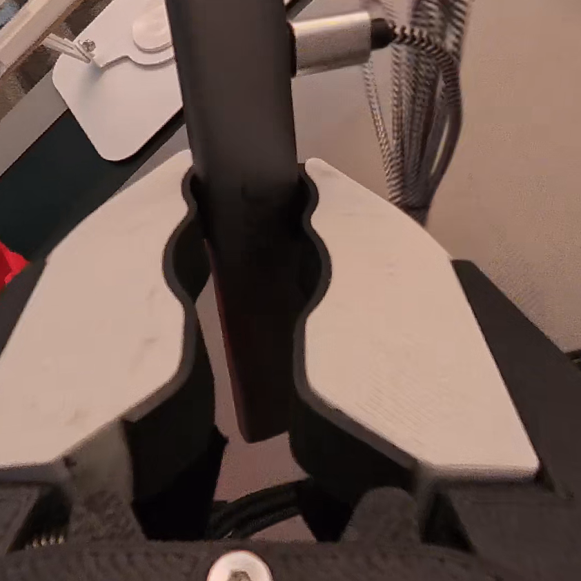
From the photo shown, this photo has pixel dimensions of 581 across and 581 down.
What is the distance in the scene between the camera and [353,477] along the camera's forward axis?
7.5cm

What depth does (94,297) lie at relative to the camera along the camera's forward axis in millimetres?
86

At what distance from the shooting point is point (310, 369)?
78mm

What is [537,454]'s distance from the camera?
7.1cm

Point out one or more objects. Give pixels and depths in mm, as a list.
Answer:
- silver usb-c plug (333, 39): 102 mm
- dark grey hub (225, 54): 92 mm

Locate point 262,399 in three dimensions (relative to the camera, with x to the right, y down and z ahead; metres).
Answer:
(-0.008, 0.024, 0.138)

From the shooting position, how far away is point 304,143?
36.4 cm

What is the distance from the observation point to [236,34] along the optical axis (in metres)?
0.09

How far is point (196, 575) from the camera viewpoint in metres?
0.06

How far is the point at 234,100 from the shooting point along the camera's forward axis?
9.7 cm
